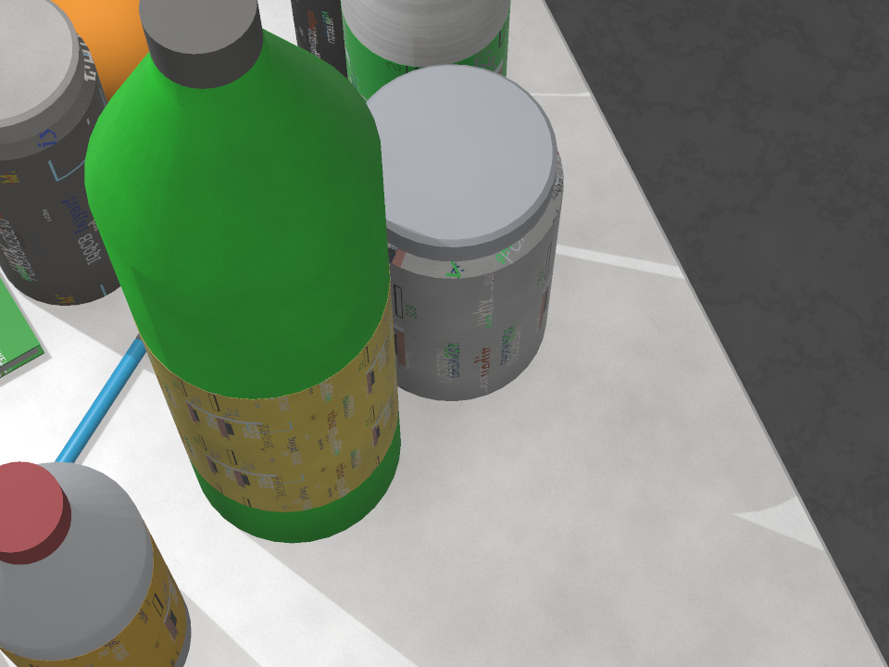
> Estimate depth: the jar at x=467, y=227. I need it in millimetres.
593 millimetres
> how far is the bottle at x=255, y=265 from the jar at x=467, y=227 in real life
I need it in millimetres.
133 millimetres
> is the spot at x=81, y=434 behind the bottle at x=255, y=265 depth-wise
yes
